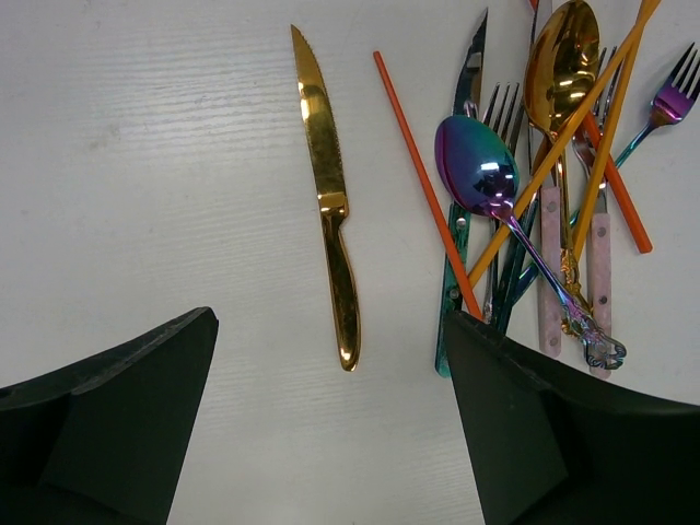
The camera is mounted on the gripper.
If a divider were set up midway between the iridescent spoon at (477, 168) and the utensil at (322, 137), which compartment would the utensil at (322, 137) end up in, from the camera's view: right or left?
left

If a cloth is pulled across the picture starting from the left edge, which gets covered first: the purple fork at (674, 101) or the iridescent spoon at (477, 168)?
the iridescent spoon

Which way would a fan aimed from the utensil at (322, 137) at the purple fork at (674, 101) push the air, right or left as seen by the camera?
right

